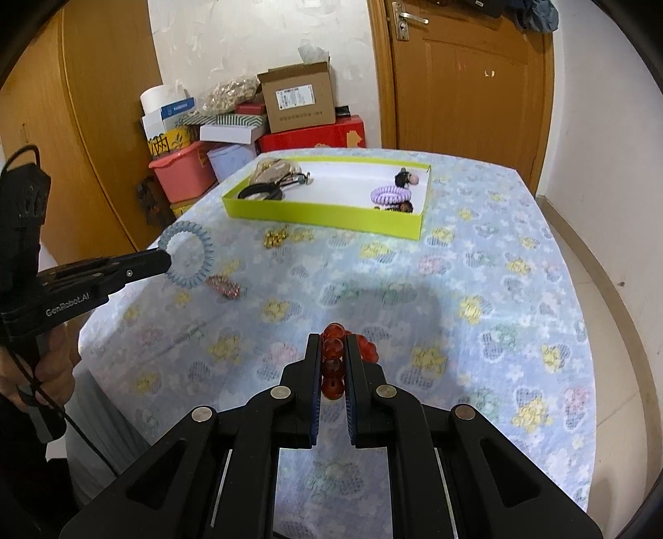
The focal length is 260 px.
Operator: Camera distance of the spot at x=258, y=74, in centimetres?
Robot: 63.7 centimetres
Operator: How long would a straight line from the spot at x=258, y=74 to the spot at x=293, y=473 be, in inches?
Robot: 38.9 inches
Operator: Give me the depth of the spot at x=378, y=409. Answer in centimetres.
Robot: 6.8 centimetres
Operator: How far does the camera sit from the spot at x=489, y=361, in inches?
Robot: 6.2 inches
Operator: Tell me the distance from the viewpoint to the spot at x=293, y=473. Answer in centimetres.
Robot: 12.5 centimetres
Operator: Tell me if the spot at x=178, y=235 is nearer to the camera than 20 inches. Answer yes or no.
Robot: yes
